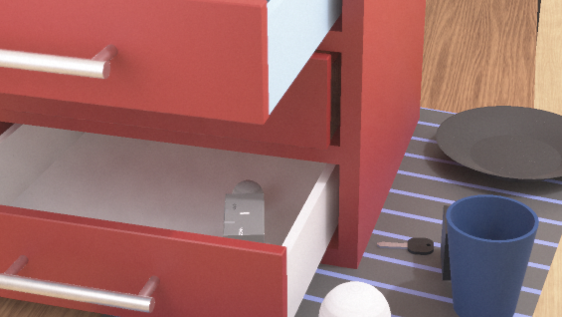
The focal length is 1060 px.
how far is the plate at (517, 143) from pixel (407, 100) in real life
[centimeters] Answer in JSON. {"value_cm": 13.4}
Which of the plate at (517, 143) and the key at (412, 245) is at the front, depth-wise? Answer in JSON. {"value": "key"}
From where this photo was taken, how far away is pixel (324, 112) (centimeters)? Answer in JSON. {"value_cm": 83.3}
